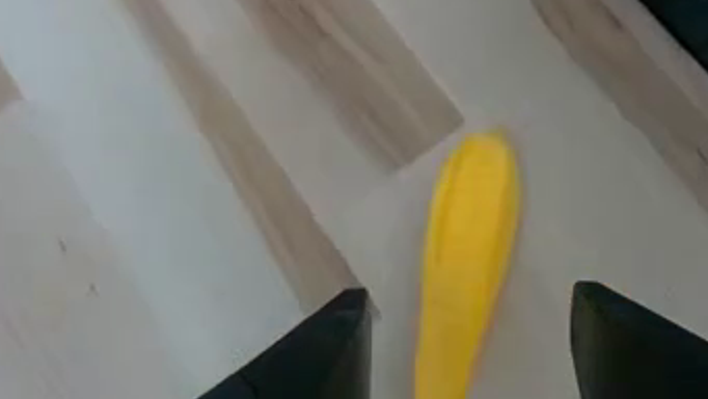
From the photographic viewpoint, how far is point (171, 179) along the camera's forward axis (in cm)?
16.9

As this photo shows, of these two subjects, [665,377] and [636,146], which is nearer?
[665,377]

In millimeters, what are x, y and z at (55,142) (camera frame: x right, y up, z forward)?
(-75, 14, 175)

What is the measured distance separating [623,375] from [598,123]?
9.0cm

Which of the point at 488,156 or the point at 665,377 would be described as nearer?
the point at 665,377

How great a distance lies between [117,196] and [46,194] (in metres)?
0.018

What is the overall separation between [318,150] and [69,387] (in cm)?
7.9

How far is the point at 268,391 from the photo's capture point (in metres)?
0.071

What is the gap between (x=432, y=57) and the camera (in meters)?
0.168

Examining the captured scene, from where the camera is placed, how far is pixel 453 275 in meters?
0.143

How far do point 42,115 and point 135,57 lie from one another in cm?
2.8

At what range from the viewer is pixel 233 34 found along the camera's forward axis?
0.579 feet

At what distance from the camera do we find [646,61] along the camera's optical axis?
16.0 cm

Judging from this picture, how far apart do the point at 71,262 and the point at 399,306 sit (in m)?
0.080

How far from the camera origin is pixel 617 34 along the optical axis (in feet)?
0.534

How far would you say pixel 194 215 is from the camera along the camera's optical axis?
16.6 cm

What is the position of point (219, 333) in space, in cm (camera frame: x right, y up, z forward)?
(-3.1, -3.1, 15.8)

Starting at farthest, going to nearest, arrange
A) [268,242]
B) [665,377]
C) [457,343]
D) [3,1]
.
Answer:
[3,1]
[268,242]
[457,343]
[665,377]

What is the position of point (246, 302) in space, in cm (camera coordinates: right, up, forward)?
(-2.5, -2.4, 15.9)

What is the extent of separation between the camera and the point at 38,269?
16.8 cm

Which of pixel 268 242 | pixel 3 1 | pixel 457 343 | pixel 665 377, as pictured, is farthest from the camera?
pixel 3 1

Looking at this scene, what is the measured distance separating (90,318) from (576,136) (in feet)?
0.404

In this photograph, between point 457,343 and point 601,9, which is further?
point 601,9
